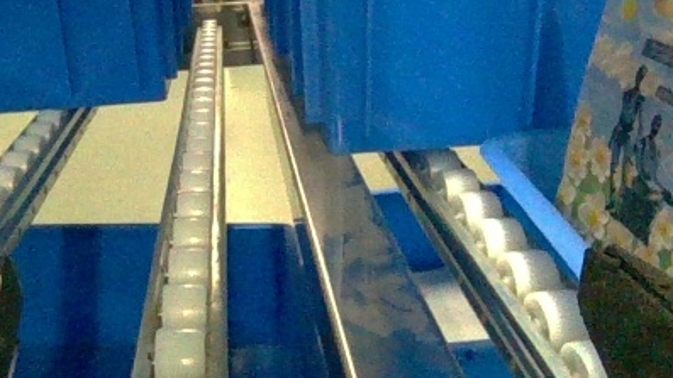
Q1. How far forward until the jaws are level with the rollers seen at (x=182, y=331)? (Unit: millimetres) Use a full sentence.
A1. Along the gripper's pointing direction, the rollers seen at (x=182, y=331) lies ahead of the fingertips by 145 mm.

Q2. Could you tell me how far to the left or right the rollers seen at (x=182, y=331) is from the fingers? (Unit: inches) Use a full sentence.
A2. Measured left/right from the fingertips, the rollers seen at (x=182, y=331) sits 1.4 in to the left.

